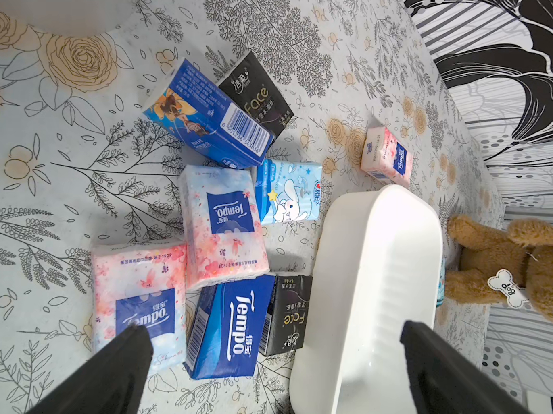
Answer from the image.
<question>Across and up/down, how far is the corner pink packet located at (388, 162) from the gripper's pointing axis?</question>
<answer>Right 14.0 centimeters; down 3.9 centimeters.</answer>
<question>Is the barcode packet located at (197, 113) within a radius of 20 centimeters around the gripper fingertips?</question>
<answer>Yes.</answer>
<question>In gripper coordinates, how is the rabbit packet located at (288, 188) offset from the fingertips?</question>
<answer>Right 1.6 centimeters; down 2.2 centimeters; forward 14.2 centimeters.</answer>
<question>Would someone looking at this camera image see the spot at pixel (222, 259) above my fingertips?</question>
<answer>Yes.</answer>
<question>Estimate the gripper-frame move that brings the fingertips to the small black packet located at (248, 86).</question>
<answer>Left 1.7 centimeters; up 5.4 centimeters; forward 15.9 centimeters.</answer>
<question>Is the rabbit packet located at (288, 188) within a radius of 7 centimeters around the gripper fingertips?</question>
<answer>No.</answer>
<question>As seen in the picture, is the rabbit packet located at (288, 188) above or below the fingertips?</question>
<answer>Above.</answer>
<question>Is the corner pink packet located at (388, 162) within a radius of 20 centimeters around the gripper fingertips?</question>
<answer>No.</answer>
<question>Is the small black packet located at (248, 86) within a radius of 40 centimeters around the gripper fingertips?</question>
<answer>Yes.</answer>
